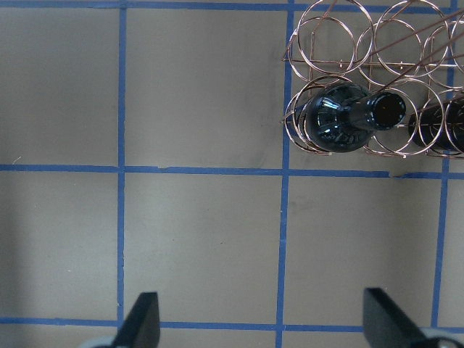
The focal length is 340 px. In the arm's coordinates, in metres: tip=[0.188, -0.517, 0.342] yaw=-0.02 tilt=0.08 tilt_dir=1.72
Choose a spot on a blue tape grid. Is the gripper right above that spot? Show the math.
Blue tape grid: at (284, 172)
Where the gripper would land: (245, 209)
Gap right in the image ≈ 0.059 m
Gap up in the image ≈ 0.056 m
Image right, in the arm's axes = (cos(yaw), sin(yaw)) = (cos(-0.02), sin(-0.02)) = (1.000, -0.020)
Image up, in the arm's axes = (-sin(yaw), cos(yaw)) = (0.020, 1.000)
Move = gap right · image right + gap up · image up = 0.059 · (1.000, -0.020) + 0.056 · (0.020, 1.000) = (0.060, 0.055) m
Target = tip + move = (0.188, -0.517) + (0.060, 0.055) = (0.248, -0.462) m
Distance to move = √(0.060² + 0.055²) = 0.081 m
Lined up (within 0.02 m)? 0.081 ≥ 0.02, so no
